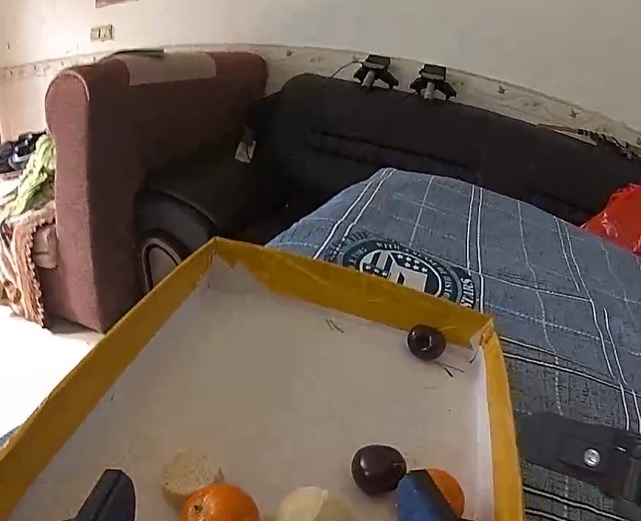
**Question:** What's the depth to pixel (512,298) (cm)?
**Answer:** 44.7 cm

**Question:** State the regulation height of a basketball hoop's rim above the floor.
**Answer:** A regulation basketball rim is 10 feet (about 3.05 meters) above the floor.

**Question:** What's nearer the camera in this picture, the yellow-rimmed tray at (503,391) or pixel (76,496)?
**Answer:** Pixel (76,496)

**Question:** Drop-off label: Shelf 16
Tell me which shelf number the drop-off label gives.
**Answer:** Shelf 16

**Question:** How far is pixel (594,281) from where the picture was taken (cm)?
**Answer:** 54.7 cm

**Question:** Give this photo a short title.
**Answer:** Fruit in a Yellow-Edged Box

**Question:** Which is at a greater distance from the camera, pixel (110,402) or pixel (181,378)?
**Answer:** Pixel (181,378)

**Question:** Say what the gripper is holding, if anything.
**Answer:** The gripper doesn't appear to be holding anything; its tips are apart over the open box.

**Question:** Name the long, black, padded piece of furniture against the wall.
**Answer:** A sofa

